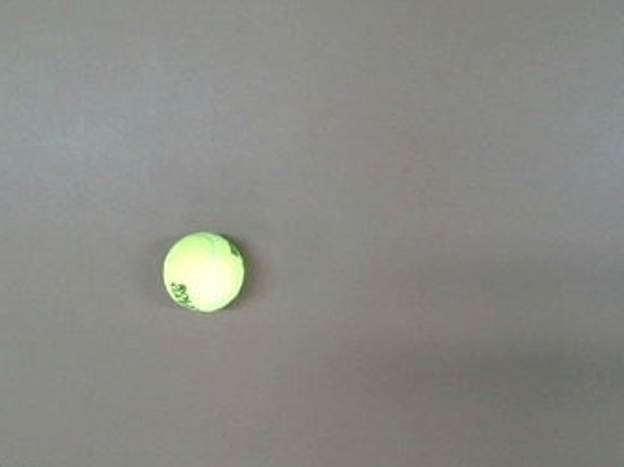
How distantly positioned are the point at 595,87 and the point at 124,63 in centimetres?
41.8

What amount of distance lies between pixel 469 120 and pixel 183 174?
26.0 centimetres

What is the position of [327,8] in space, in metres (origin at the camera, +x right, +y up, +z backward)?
(0.013, 0.198, -0.633)

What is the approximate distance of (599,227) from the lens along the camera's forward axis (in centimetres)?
64.5

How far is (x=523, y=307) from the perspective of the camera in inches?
25.58

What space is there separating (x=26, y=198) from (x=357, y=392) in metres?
0.35

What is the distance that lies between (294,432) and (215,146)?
27.2cm

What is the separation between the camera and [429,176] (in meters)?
0.64

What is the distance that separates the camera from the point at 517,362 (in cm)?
65.3

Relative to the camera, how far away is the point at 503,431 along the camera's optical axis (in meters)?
0.66

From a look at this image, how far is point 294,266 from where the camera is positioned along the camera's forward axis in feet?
2.13

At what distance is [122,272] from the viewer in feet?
2.13

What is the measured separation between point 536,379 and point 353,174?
0.820 ft

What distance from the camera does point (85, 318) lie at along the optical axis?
65.3 centimetres

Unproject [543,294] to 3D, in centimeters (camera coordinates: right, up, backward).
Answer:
(20.8, -5.5, -64.9)

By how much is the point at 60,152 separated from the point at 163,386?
23.4 centimetres

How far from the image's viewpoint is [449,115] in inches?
25.14

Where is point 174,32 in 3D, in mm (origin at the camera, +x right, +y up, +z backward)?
(-123, 179, -635)
